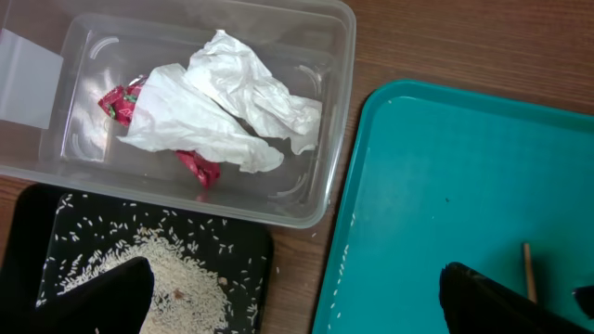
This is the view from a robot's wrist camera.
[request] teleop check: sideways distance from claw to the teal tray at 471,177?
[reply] Right by 18.8 cm
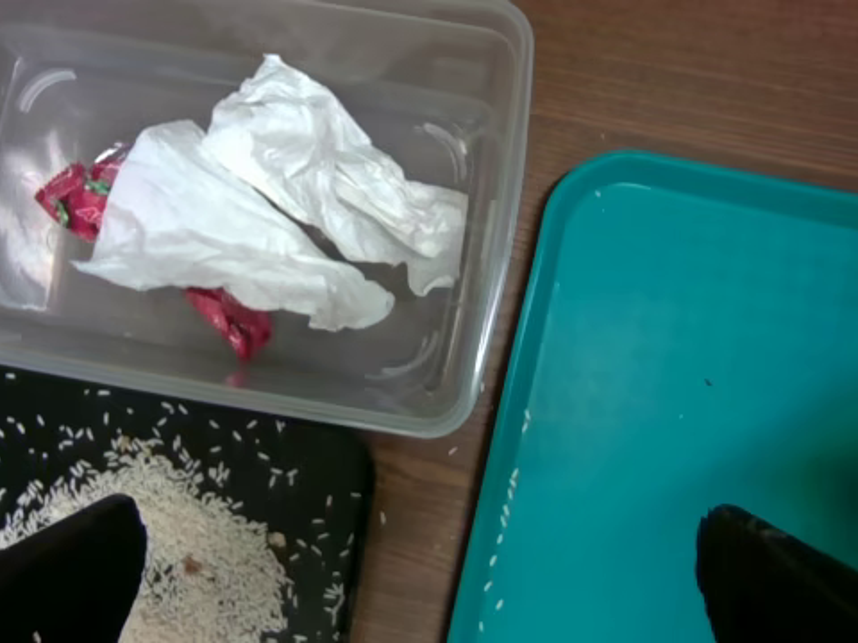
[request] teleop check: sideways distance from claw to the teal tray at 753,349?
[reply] Right by 18.6 cm
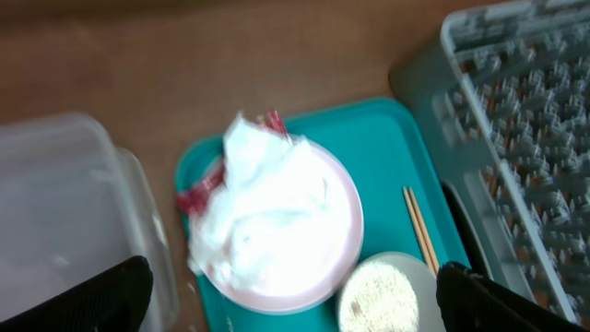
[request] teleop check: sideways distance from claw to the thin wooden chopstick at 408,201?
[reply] Right by 14.1 cm
